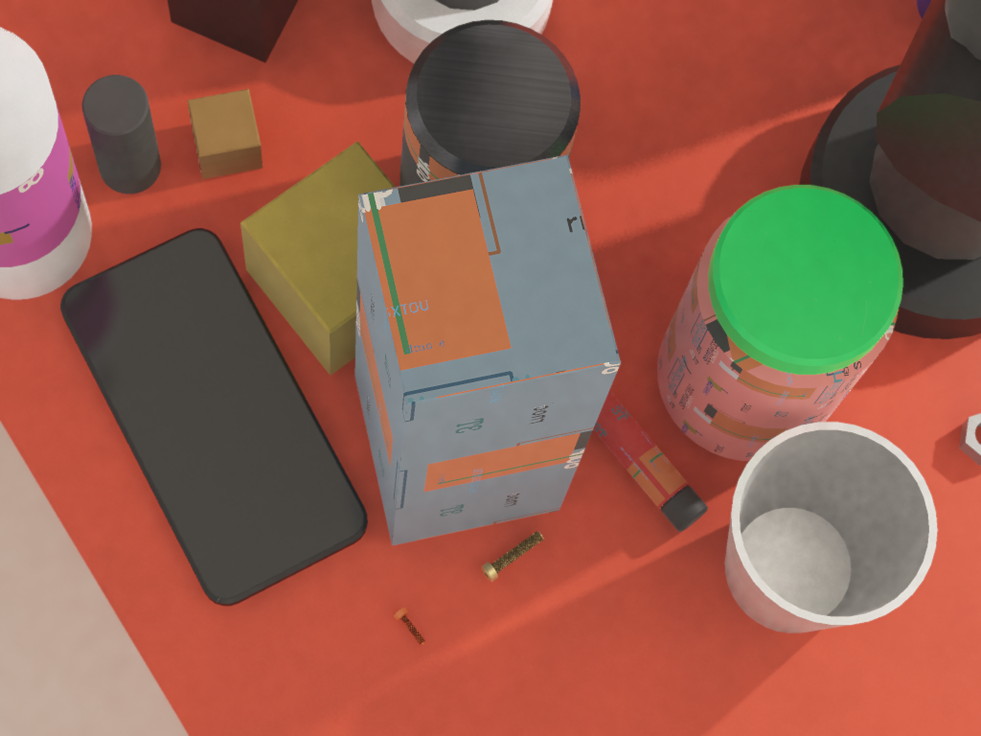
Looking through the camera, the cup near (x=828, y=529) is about 90 cm away.
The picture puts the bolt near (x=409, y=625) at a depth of 88 cm.
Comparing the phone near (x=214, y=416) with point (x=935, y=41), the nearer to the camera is point (x=935, y=41).
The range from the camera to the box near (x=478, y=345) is 70 cm.
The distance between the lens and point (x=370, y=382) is 83 cm.
